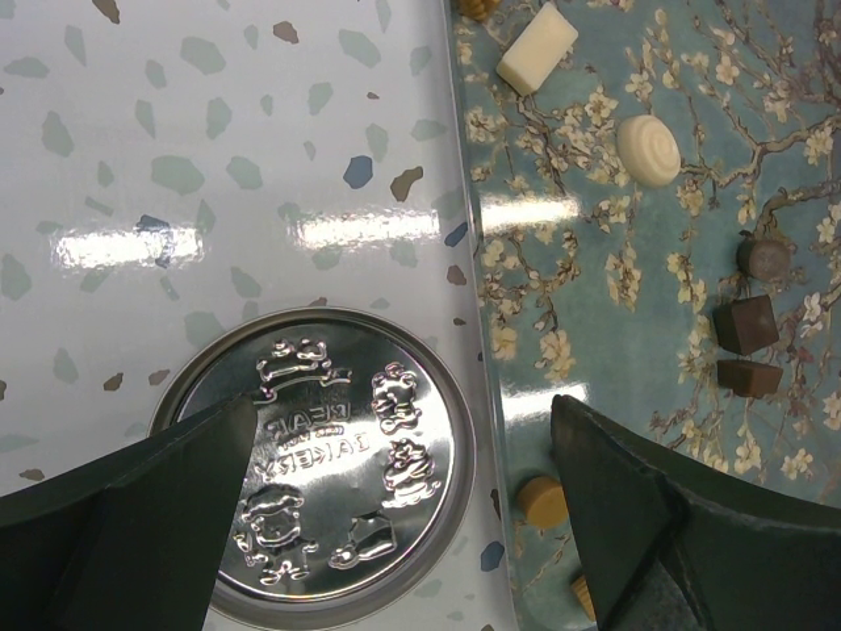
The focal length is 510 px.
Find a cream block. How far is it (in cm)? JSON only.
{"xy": [547, 38], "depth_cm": 22.8}
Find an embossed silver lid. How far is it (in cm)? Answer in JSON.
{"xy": [355, 498], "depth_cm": 23.2}
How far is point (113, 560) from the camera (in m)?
0.08
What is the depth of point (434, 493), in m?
0.24
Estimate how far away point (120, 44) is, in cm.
20.0
